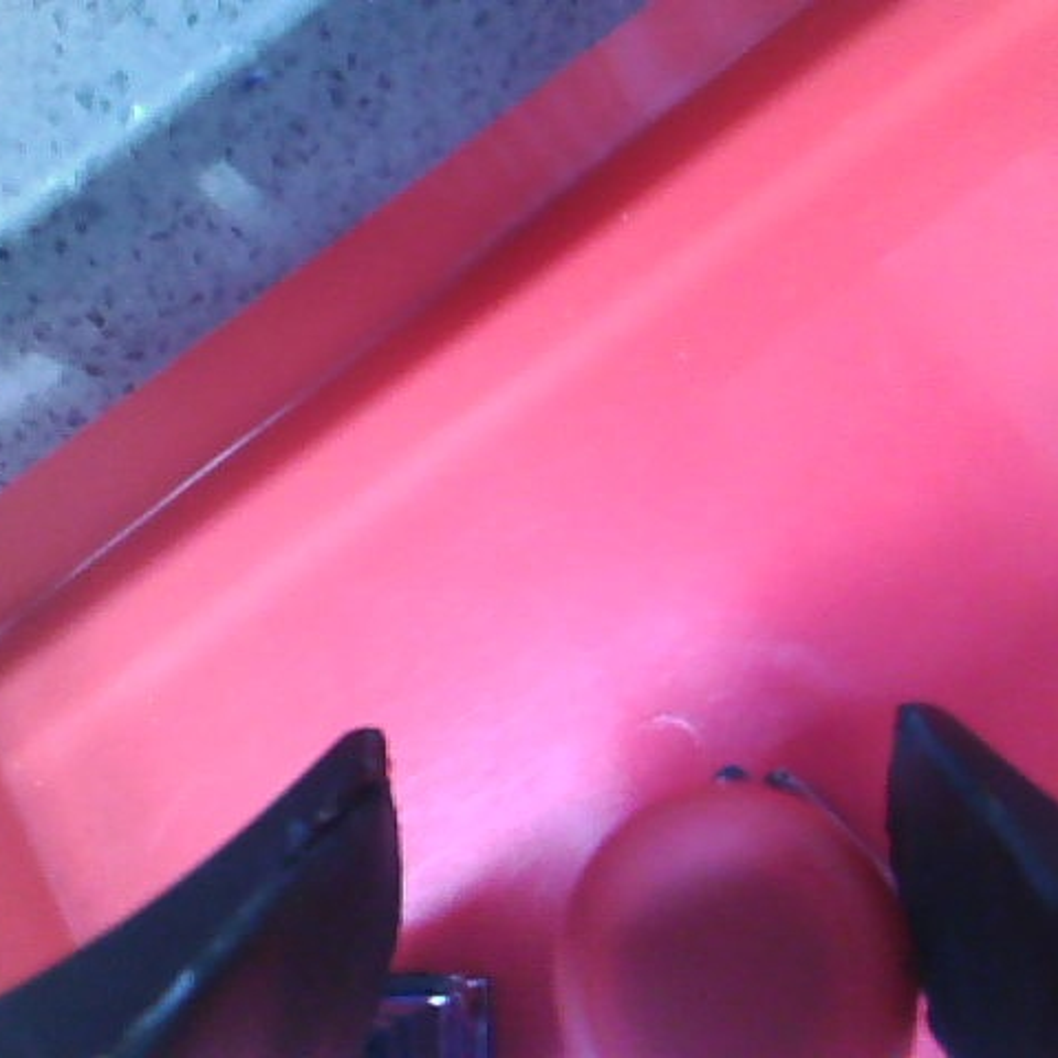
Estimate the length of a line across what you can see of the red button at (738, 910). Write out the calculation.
True size ≈ 3.4 cm
Endpoints: (569, 910), (900, 910)
Size in the image = 900 - 569 = 331 px
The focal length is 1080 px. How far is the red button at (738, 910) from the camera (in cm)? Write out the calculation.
Depth = focal length × true size / size in the image = 1080 × 3.4 / 331 = 11.1 cm
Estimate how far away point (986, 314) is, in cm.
20.1
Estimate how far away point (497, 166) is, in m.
0.193
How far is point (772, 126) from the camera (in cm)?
21.9
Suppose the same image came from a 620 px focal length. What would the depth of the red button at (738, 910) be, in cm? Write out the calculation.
Depth = focal length × true size / size in the image = 620 × 3.4 / 331 = 6.4 cm
